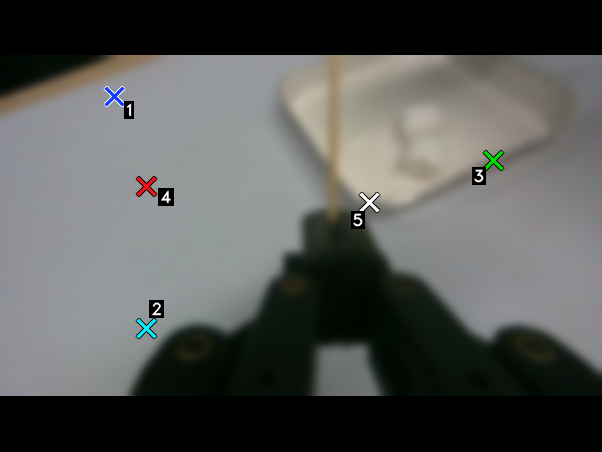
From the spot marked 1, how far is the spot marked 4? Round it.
0.14 meters
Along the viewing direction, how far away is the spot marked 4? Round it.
0.22 meters
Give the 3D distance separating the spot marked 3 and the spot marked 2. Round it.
0.21 meters
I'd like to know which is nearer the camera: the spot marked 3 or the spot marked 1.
the spot marked 3
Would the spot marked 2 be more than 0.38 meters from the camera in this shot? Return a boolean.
false
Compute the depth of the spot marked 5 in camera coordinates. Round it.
0.17 meters
